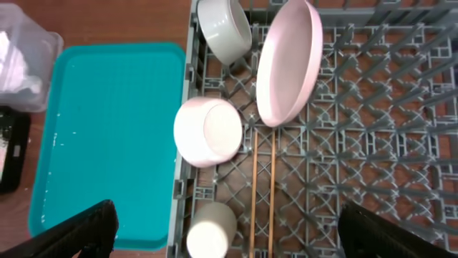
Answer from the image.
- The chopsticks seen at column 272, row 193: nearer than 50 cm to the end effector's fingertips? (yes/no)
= yes
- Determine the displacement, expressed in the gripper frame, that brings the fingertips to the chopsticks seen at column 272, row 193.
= 8.0 cm to the right, then 21.0 cm down, then 25.9 cm forward
